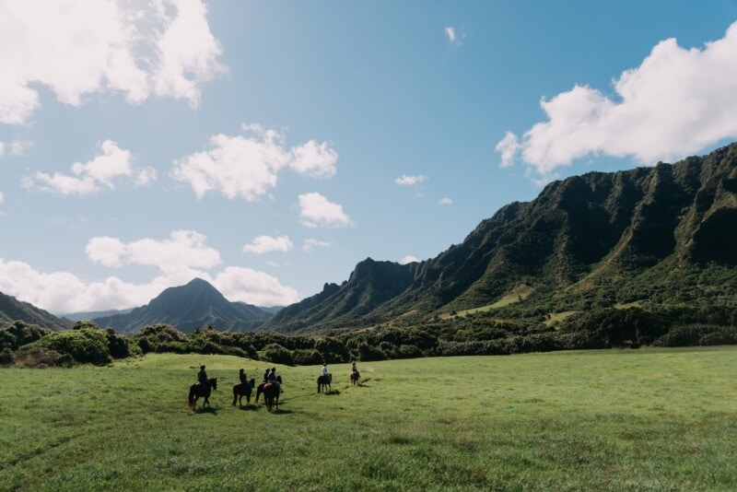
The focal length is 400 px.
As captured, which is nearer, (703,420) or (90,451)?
(90,451)

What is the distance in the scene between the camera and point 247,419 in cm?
2555

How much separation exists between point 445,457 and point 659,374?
153 ft

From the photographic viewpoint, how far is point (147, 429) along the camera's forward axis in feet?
70.1

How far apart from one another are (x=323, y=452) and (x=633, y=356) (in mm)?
75119

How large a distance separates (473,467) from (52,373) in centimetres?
4378

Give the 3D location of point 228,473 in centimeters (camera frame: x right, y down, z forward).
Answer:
(-488, 788, 1405)

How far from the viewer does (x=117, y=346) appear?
7581cm

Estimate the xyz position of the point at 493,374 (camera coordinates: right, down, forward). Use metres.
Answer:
(17.39, 17.90, 56.41)

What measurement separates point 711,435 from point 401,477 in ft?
57.9

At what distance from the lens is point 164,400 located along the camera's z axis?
99.6 feet

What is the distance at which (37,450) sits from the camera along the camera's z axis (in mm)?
17234

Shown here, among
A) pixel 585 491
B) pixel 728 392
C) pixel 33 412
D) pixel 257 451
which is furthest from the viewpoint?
pixel 728 392

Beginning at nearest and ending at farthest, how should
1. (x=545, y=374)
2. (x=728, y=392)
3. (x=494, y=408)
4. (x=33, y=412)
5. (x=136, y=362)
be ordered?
(x=33, y=412) → (x=494, y=408) → (x=728, y=392) → (x=545, y=374) → (x=136, y=362)

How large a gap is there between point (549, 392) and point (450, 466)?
90.5ft

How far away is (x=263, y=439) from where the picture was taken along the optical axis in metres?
18.9

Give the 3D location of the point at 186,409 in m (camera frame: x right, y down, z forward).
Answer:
(-12.73, 11.44, 28.34)

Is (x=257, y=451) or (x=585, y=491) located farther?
(x=257, y=451)

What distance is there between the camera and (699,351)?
3012 inches

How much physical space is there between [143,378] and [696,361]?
237 feet

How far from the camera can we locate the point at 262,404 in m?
32.4

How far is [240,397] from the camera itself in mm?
32469

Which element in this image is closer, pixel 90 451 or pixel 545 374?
pixel 90 451
